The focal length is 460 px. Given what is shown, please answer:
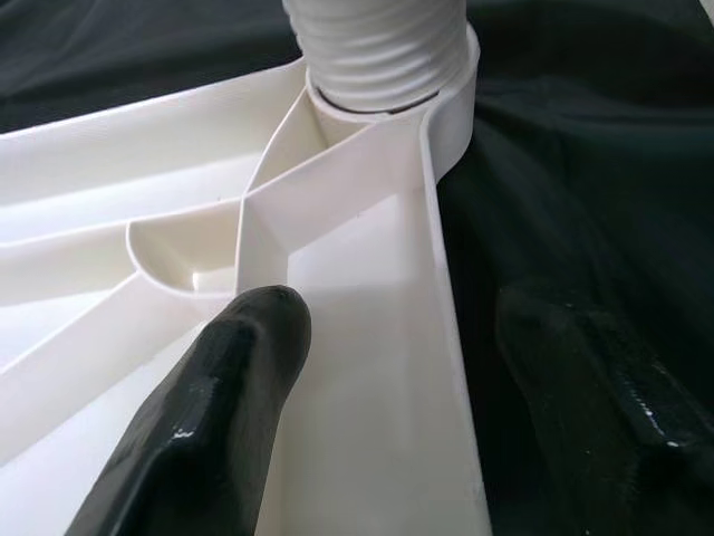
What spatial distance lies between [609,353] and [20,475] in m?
0.157

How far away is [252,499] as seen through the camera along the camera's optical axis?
0.215 feet

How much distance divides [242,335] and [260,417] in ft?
0.047

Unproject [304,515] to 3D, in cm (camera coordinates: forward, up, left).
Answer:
(8.8, -4.8, 1.1)

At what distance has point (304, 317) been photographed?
0.110 metres

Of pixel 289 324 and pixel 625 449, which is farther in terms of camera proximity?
pixel 289 324

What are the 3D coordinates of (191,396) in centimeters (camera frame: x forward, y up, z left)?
(5.8, -1.7, 2.2)

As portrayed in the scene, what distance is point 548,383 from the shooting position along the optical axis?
7.6cm

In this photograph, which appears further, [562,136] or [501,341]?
[562,136]

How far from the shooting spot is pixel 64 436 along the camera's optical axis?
0.431 ft

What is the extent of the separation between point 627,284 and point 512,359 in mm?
42

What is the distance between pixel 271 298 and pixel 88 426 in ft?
0.264

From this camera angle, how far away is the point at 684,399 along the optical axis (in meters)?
0.058

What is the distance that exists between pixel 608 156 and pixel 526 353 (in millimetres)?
74

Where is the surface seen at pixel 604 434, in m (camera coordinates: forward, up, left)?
(0.060, -0.023, -0.033)

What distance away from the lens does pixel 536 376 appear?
8.0cm

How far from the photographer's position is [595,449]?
63 millimetres

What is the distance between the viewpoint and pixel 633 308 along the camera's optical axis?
0.107 m

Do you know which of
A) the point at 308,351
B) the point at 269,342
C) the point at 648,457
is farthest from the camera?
the point at 308,351

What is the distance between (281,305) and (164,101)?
0.106 metres

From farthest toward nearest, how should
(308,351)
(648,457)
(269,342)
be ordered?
(308,351) > (269,342) > (648,457)

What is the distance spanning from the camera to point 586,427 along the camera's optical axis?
0.065 meters

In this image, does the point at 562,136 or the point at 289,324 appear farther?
the point at 562,136
